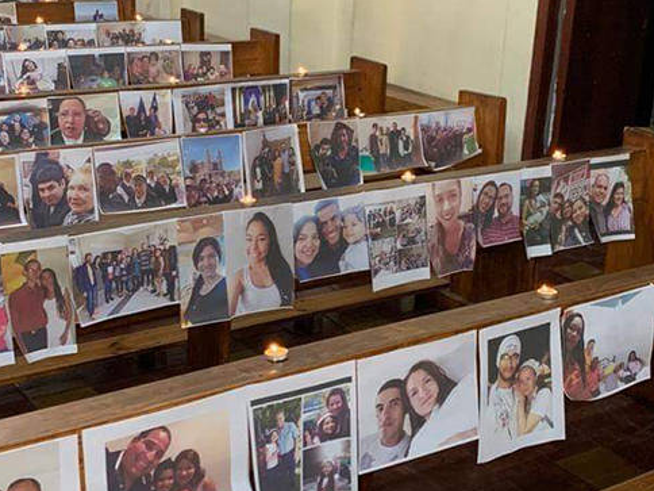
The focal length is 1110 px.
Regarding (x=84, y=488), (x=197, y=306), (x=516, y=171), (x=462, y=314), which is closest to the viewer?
(x=84, y=488)

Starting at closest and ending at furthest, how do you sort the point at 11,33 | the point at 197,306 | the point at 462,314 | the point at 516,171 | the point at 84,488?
the point at 84,488, the point at 462,314, the point at 197,306, the point at 516,171, the point at 11,33

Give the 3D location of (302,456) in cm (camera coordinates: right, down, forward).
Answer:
(-6, 52, 275)

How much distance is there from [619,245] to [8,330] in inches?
124

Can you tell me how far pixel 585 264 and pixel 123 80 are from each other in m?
3.06

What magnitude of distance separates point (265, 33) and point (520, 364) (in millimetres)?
4965

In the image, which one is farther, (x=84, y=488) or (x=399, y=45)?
(x=399, y=45)

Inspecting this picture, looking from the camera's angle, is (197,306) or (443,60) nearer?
(197,306)

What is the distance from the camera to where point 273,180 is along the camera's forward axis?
518 centimetres

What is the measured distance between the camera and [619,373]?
356 centimetres

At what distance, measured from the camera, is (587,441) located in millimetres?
4175

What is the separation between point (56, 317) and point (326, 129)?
2088mm

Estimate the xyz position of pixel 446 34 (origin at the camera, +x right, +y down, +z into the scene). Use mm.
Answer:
(824, -1452, 7673)

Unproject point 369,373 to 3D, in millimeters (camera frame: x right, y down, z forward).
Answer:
(109, 329, 2857)

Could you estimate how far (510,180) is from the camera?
4765 mm

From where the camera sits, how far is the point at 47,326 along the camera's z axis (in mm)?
3684

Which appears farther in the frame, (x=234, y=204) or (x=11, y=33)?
(x=11, y=33)

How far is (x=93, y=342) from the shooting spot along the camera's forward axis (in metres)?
4.26

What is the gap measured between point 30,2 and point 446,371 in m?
7.65

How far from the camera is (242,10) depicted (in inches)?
386

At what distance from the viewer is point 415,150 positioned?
576cm

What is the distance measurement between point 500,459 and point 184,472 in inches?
67.8

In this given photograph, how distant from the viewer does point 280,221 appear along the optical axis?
4083mm
